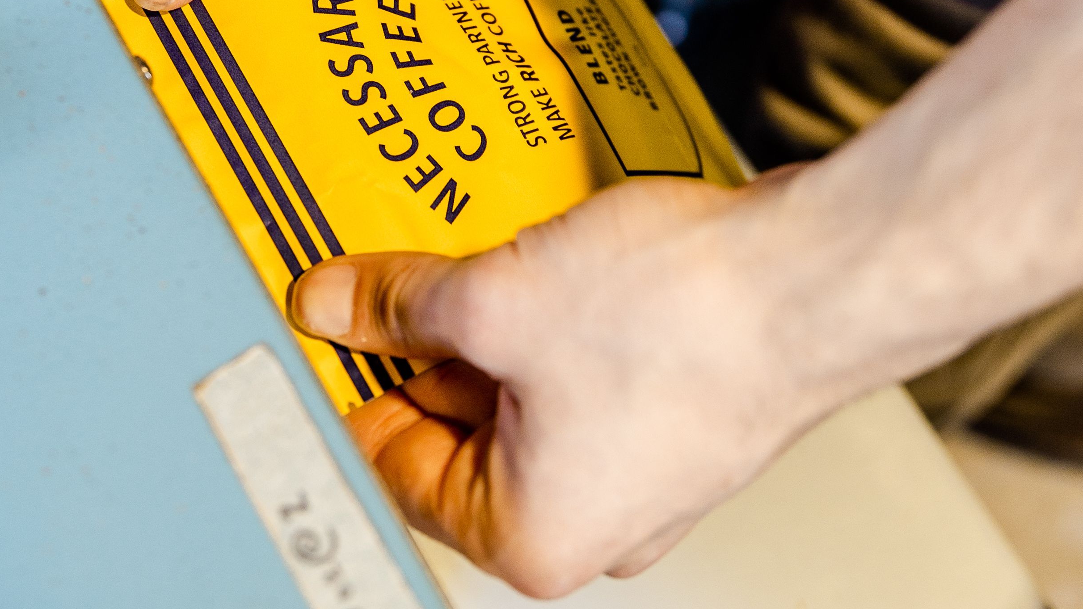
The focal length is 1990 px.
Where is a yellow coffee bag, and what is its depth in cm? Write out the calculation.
Position in the image: (412, 65)
Edges: (128, 44), (696, 86)
Apparent span = √((696 - 128)² + (86 - 44)²) = 570 px
Actual span ≈ 15.2 cm
Depth = focal length × actual span / apparent span = 1990 × 15.2 / 570 = 53.1 cm
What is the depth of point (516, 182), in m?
0.524
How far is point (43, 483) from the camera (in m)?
0.430
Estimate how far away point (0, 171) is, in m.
0.447
